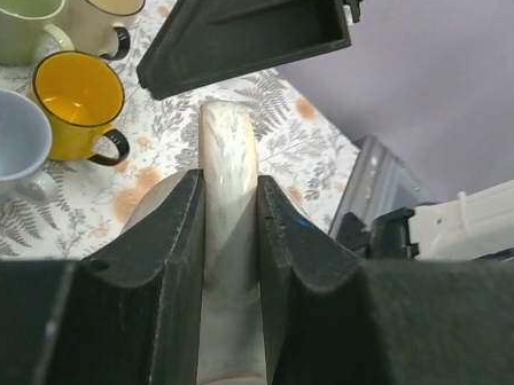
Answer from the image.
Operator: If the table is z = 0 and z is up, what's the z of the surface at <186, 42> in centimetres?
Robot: 33.4
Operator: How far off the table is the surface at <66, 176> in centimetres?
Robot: 0.0
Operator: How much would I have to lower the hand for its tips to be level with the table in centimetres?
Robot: 33.7
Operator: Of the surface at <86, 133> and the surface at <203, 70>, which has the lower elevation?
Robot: surface at <86, 133>
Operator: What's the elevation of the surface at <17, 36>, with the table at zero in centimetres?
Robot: 5.8
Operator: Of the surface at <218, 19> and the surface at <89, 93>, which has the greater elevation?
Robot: surface at <218, 19>
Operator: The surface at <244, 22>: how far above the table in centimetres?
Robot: 34.8
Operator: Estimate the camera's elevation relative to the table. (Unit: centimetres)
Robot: 45.1
